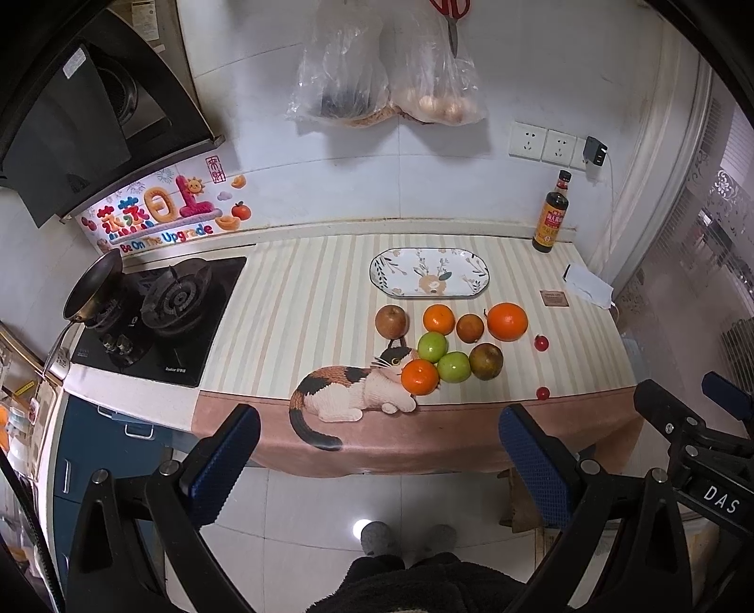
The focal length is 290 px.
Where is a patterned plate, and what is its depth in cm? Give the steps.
Location: (409, 271)
Edges: (369, 272), (488, 272)
Apparent span = 488 − 369 = 119 px
Actual span ≈ 27.7 cm
Distance = focal length × actual span ÷ apparent span = 290 × 27.7 ÷ 119 = 67.5 cm
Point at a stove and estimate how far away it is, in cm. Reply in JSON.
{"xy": [155, 328], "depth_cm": 56.9}
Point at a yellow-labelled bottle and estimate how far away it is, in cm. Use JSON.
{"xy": [556, 203], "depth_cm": 58.4}
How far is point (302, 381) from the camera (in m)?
0.53
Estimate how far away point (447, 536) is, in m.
0.89
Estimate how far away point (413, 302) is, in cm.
62.2
